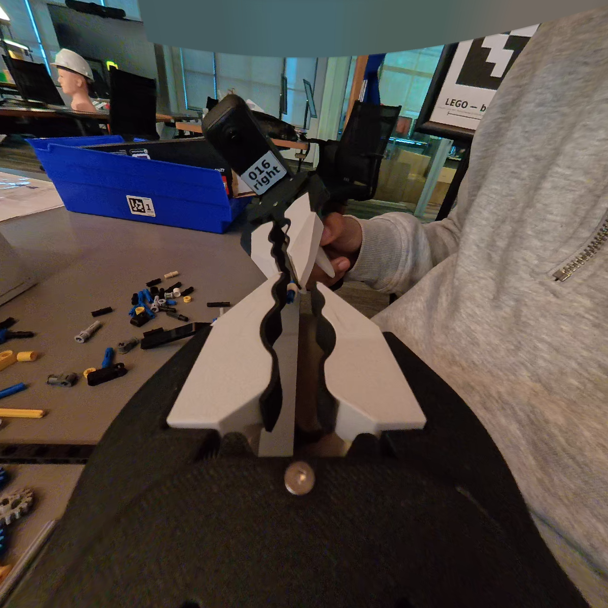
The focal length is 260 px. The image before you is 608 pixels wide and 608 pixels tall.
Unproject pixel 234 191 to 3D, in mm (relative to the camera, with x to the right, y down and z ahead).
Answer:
(-122, -198, 448)

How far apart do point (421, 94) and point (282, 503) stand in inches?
235.64

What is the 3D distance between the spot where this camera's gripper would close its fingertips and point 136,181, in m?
0.395

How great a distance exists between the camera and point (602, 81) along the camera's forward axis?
15.6 centimetres

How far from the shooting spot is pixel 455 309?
0.200 metres

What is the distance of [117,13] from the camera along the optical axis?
13.476ft

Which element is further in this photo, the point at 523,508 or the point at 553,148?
the point at 553,148

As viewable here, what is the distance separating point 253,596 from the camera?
0.037 m

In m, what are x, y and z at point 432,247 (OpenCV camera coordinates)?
(0.162, -0.071, 0.322)

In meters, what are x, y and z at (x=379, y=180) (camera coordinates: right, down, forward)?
(1.181, -1.928, 3.987)

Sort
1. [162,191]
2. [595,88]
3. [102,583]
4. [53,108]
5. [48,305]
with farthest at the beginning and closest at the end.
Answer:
[53,108]
[162,191]
[48,305]
[595,88]
[102,583]

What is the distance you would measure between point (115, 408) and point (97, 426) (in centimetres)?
1.3

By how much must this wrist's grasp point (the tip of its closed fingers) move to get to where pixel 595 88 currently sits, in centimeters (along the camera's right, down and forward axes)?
(18.2, -12.0, 0.6)

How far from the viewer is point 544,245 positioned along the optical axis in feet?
0.516

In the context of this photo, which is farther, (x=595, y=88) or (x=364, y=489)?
(x=595, y=88)

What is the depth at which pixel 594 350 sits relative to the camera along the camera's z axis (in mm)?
124

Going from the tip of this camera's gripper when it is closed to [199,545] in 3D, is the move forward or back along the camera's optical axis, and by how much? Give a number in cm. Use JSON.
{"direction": "back", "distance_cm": 11.1}

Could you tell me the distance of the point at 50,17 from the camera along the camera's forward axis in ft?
14.453

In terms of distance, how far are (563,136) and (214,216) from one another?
41.1 centimetres

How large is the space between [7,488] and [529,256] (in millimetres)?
327

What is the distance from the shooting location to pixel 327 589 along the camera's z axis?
38mm

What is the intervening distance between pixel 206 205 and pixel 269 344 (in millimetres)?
387

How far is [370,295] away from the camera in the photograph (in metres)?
0.412

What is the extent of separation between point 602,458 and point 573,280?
0.293ft

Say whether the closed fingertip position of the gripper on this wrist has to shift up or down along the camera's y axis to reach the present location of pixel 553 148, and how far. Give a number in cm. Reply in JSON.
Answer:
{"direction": "up", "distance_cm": 9.1}

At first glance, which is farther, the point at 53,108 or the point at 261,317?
the point at 53,108

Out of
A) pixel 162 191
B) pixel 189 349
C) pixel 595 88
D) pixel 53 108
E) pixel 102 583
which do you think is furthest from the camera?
pixel 53 108
